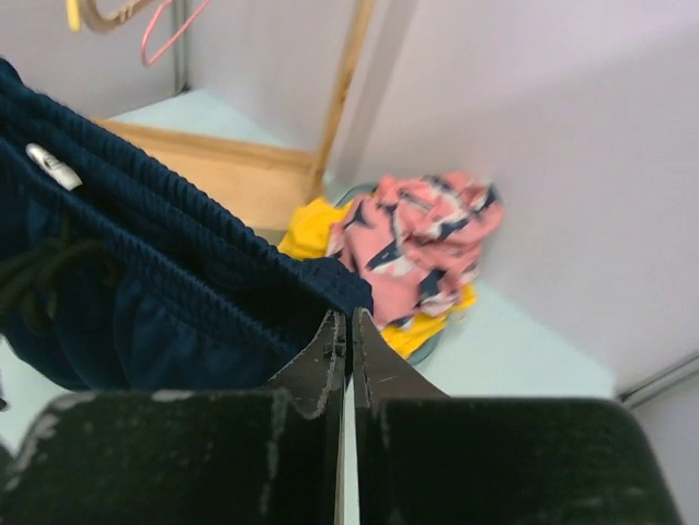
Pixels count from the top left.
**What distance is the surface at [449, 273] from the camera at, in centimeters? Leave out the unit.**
57.2

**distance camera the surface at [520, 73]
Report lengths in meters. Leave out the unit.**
0.623

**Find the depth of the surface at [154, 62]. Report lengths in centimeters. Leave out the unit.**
96.4

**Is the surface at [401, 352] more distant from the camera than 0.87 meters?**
no

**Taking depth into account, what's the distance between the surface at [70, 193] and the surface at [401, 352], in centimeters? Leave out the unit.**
44.8

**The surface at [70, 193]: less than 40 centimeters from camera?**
yes

